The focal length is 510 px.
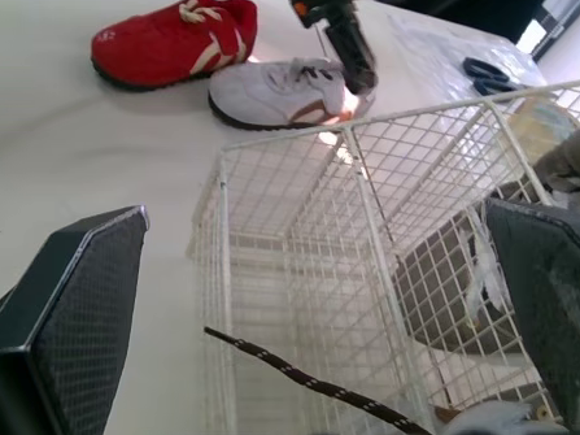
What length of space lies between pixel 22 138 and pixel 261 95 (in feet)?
0.631

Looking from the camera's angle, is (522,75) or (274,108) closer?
(274,108)

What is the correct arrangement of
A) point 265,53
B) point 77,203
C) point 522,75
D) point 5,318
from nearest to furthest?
point 5,318
point 77,203
point 265,53
point 522,75

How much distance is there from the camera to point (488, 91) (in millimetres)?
662

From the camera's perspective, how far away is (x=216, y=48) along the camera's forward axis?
0.453m

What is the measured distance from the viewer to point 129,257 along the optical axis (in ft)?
0.303

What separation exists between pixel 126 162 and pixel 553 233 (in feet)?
1.177

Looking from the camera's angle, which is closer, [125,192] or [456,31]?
[125,192]

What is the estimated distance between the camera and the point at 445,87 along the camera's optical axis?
64.5cm

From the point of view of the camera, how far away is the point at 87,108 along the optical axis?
408 millimetres

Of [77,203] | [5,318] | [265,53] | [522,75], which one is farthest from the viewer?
[522,75]

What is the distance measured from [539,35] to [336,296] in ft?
2.967

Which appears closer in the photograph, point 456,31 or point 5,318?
point 5,318

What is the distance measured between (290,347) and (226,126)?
0.208 metres

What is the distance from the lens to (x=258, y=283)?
374mm

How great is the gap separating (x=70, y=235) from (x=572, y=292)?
0.074 m

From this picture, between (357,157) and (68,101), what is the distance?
0.261 meters

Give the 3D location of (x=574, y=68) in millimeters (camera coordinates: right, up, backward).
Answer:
(562, 296, -991)

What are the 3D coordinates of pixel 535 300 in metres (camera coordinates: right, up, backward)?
(0.040, -0.013, -0.083)

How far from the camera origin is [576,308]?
0.072 metres

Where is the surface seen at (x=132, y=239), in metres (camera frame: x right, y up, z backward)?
(-0.030, -0.004, -0.095)

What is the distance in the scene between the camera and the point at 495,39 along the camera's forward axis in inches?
30.97

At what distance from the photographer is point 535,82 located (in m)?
0.749
